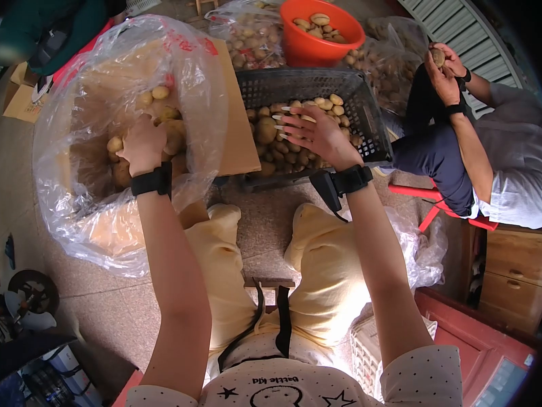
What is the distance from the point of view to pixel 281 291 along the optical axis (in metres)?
0.537

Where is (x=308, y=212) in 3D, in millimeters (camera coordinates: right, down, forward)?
(111, 25, 621)

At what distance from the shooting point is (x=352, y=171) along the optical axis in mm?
298

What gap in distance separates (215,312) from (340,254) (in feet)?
0.771

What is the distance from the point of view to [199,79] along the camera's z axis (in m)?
0.304

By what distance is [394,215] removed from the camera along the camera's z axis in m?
0.731

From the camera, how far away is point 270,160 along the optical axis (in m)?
0.749

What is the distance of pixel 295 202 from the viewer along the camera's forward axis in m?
0.816

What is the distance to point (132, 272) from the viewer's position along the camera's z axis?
1.216 feet

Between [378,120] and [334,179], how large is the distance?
0.429 meters

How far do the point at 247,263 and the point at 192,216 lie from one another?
46.6 cm

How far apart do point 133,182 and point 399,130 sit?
1.030 m

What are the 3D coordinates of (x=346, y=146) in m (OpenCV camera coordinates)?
(0.115, -0.086, 0.294)

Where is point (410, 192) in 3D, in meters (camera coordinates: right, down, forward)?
(0.729, -0.067, 0.909)

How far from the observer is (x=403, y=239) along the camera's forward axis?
2.111ft

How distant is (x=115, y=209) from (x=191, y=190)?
0.151 metres

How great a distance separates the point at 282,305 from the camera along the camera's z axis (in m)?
0.475
